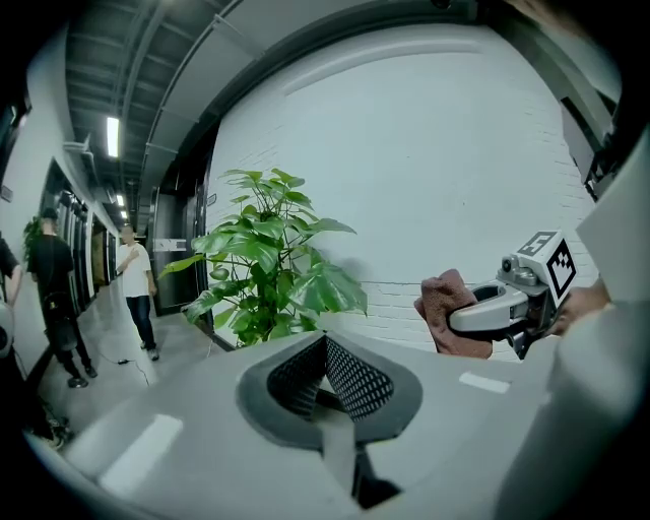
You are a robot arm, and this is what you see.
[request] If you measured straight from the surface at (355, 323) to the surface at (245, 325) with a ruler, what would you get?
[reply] 23.2 inches
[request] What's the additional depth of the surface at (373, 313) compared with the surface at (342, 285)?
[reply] Looks like 15.5 inches.
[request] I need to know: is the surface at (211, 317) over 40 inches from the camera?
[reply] yes
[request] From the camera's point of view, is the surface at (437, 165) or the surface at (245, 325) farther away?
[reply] the surface at (437, 165)
